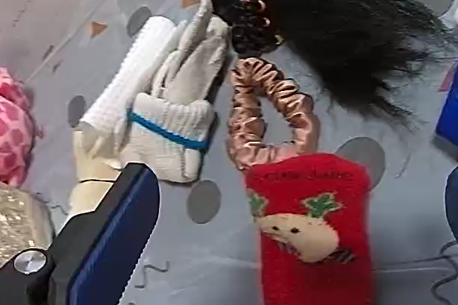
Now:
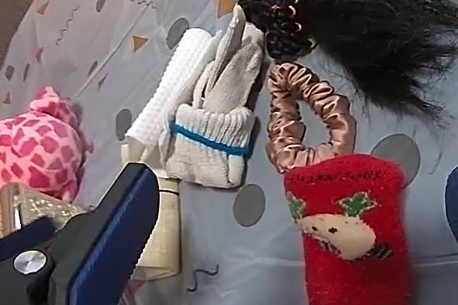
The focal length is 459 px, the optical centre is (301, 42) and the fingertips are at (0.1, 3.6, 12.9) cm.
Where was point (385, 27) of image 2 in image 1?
[359, 27]
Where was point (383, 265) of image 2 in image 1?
[345, 269]
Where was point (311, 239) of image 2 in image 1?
[270, 239]
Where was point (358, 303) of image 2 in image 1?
out of view
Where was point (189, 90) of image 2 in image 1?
[149, 79]
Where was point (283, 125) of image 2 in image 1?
[244, 121]
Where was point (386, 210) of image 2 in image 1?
[351, 213]
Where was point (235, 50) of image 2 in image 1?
[199, 41]
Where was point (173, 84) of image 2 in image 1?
[133, 72]
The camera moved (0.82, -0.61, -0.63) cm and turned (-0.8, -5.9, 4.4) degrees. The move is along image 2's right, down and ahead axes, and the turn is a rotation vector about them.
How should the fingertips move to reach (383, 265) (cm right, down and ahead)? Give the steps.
Match in image 1: (345, 269)
Lens distortion: too large to triangulate
Depth by eye ≈ 18.4 cm
Right of the camera ≈ 3.7 cm
Down from the camera ≈ 9.9 cm
From the fingertips = (right, down, depth) − fingertips = (3.7, 9.9, 18.4) − (0.1, 3.6, 12.9) = (3.6, 6.3, 5.5) cm
If I closed now, would that point be between the fingertips? no
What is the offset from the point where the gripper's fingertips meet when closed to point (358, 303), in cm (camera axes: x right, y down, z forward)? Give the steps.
Match in image 1: out of view, so can't triangulate
Depth by eye ≈ 18.0 cm
Right of the camera ≈ 2.6 cm
Down from the camera ≈ 11.7 cm
From the fingertips = (right, down, depth) − fingertips = (2.6, 11.7, 18.0) − (0.1, 3.6, 12.9) = (2.5, 8.1, 5.1) cm
If I closed now, would that point be between the fingertips? no
